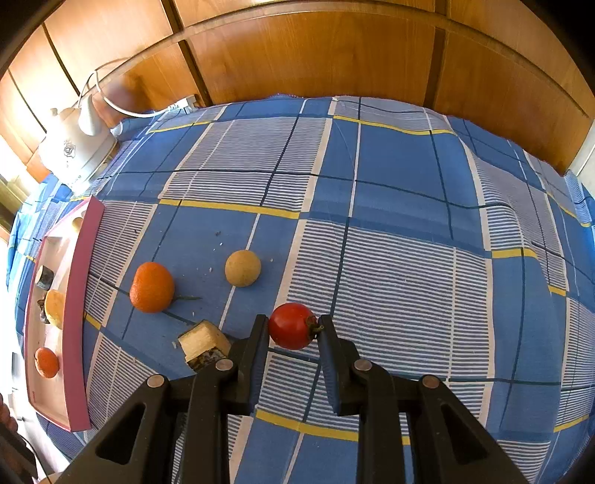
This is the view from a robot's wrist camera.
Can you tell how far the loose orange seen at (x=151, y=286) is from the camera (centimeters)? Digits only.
14.7
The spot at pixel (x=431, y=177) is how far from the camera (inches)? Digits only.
7.4
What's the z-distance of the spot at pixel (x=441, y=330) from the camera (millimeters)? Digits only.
133
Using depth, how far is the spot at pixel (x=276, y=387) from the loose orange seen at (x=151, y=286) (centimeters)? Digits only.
11.5
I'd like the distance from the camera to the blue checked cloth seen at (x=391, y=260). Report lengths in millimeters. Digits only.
161
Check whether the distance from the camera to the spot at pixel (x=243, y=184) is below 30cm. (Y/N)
Y
